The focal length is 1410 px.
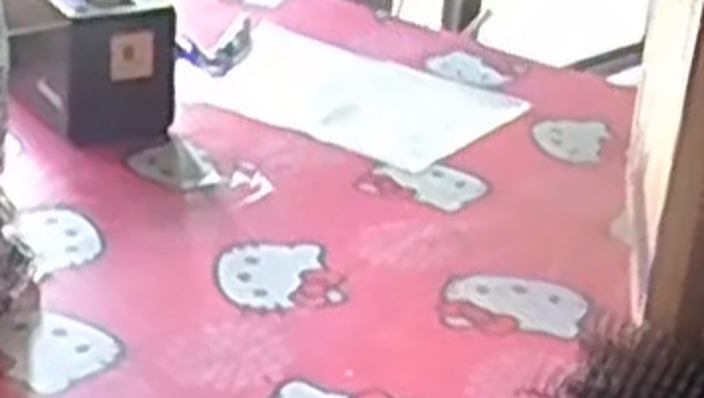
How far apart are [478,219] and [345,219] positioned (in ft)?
0.280

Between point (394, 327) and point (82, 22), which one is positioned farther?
point (82, 22)

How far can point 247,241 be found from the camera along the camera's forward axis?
0.834m

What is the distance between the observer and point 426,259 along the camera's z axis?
0.834 m

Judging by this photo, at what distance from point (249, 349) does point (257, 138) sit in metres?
0.303

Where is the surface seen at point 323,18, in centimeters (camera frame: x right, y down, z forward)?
(-2.7, -16.5, 129.4)

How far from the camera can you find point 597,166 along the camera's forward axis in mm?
1001

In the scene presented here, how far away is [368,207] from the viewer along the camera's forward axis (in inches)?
35.19

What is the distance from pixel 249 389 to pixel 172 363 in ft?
0.153

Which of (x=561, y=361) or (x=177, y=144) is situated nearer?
(x=561, y=361)

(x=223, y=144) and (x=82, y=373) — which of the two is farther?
(x=223, y=144)

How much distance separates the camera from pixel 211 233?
857 millimetres

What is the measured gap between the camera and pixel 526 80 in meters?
1.154

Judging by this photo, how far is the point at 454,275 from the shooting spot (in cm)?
81.8

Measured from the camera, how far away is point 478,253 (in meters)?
0.844

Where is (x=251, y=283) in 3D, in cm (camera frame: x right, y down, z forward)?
(-5.6, 4.7, 78.3)

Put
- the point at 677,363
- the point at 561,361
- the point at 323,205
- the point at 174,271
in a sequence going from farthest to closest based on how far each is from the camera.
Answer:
the point at 323,205 → the point at 174,271 → the point at 561,361 → the point at 677,363

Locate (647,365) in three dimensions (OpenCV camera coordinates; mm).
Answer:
(133, 75, 640)

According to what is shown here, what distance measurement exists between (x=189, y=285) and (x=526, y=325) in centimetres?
18.8

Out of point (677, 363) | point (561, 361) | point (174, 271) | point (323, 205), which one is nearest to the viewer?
point (677, 363)

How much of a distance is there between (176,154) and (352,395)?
1.015 ft

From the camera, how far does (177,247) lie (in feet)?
2.744

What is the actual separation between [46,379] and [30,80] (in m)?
0.352
